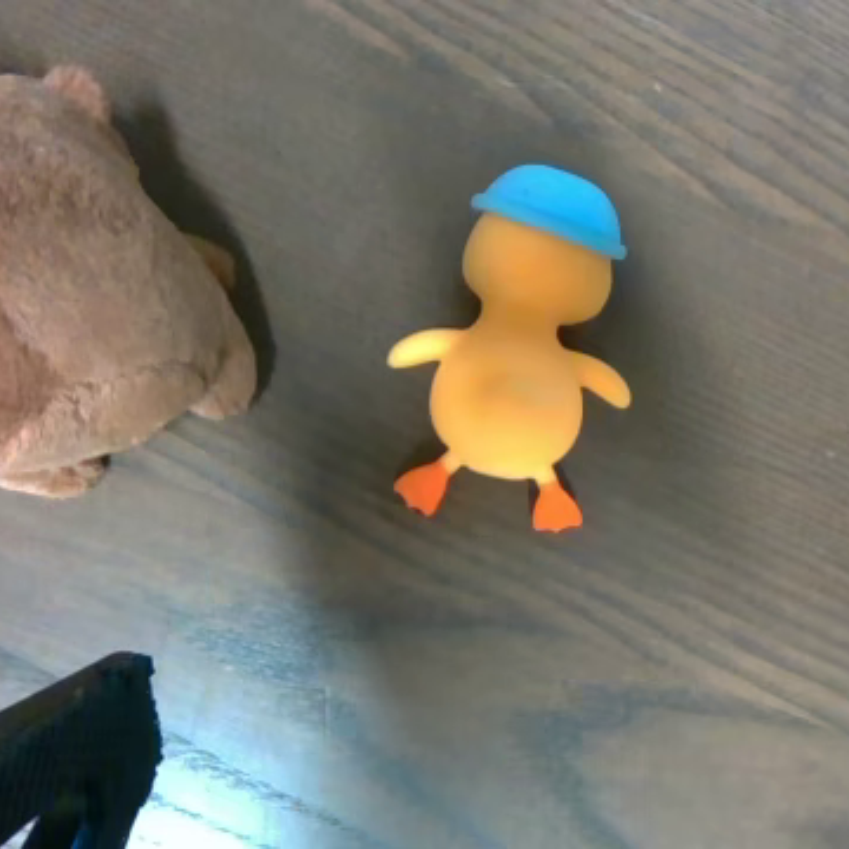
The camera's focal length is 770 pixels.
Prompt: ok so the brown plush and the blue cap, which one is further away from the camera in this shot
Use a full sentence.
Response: Of the brown plush and the blue cap, the camera is farther from the blue cap.

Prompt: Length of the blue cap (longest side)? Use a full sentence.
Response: Taking its longest dimension, the blue cap measures about 1.6in.

